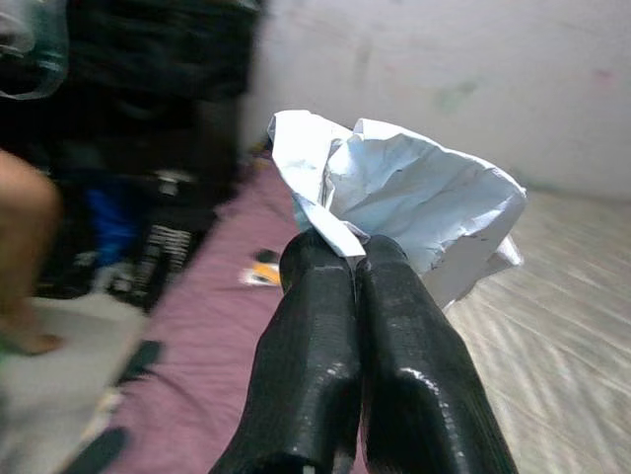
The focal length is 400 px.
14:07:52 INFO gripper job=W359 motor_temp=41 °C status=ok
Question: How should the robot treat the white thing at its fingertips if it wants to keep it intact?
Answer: Hold it gently and avoid pulling sharply, so it doesn't tear.

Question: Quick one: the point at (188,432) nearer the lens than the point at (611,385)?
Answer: Yes

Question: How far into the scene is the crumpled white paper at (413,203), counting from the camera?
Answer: About 112 mm

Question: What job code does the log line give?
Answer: W359

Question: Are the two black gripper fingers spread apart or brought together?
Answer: Brought together

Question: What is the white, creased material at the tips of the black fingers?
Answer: Paper

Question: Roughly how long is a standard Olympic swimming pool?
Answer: 50 metres

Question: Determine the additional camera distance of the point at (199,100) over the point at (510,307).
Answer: About 216 mm

